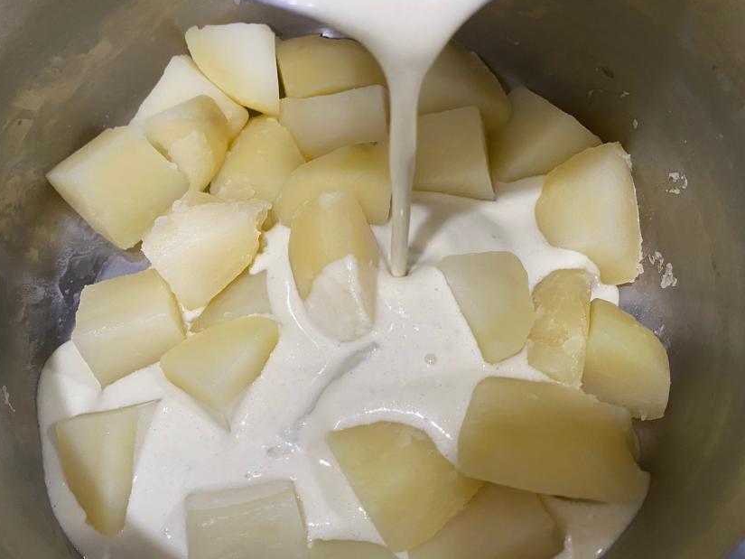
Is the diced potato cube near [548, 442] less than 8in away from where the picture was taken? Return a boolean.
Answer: false
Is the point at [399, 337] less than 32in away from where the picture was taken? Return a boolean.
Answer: true
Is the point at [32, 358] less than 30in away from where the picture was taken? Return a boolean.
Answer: true
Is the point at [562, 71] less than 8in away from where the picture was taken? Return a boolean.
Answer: false
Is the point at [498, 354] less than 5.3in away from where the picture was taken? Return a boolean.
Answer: false
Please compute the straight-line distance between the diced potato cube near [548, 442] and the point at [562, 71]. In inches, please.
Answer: 4.7in
